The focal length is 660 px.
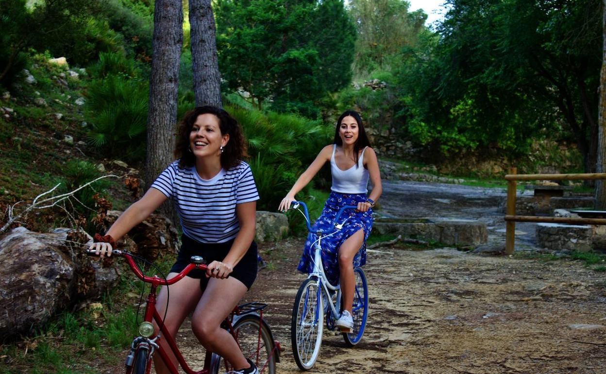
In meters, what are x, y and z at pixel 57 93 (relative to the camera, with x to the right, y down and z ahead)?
(-5.09, -1.93, 13.62)

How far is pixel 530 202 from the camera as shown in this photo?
62.1 ft

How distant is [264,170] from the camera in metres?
11.9

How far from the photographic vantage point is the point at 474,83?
23.1 m

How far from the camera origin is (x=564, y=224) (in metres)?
10.9

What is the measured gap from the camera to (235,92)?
23.9 metres

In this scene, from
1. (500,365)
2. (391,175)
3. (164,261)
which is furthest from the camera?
(391,175)

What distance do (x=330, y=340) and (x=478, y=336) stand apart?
123 cm

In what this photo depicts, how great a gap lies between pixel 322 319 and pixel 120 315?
1.89m

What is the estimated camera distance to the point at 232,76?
2284 cm

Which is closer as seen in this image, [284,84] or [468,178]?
[284,84]

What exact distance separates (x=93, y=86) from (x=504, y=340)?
9.16 metres

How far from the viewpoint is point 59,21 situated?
11414 millimetres

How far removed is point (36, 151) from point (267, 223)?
12.5 ft

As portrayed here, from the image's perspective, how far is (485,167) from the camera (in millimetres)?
34688

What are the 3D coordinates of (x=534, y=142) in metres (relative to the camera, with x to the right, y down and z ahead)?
(12.51, -2.40, 35.56)

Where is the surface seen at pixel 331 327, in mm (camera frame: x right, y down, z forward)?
(222, 1082, 5062)

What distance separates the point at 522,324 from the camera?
5828 millimetres

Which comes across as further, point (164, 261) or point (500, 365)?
point (164, 261)

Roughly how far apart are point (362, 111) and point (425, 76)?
984 centimetres

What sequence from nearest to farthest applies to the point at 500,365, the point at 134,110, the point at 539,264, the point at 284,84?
the point at 500,365 < the point at 539,264 < the point at 134,110 < the point at 284,84

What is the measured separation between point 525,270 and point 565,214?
447cm
